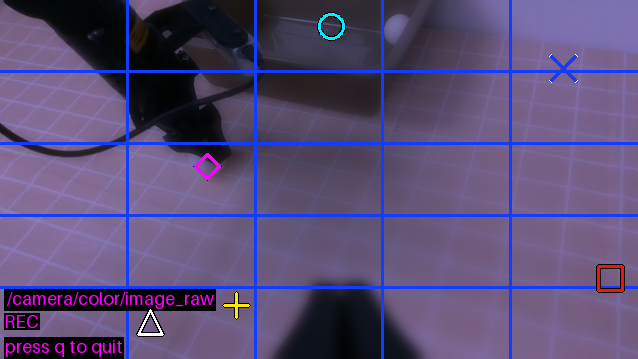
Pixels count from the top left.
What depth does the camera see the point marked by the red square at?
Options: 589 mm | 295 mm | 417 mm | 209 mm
417 mm
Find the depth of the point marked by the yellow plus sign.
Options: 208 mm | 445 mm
445 mm
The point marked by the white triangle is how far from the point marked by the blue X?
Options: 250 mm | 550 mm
550 mm
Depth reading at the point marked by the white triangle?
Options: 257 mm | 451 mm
451 mm
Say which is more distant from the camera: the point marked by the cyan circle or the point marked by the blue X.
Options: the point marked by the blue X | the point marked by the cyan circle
the point marked by the cyan circle
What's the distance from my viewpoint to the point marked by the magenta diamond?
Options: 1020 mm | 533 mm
533 mm
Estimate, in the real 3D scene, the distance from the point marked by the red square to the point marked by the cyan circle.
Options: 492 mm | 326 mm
492 mm
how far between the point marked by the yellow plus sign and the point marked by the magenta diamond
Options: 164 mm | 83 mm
164 mm
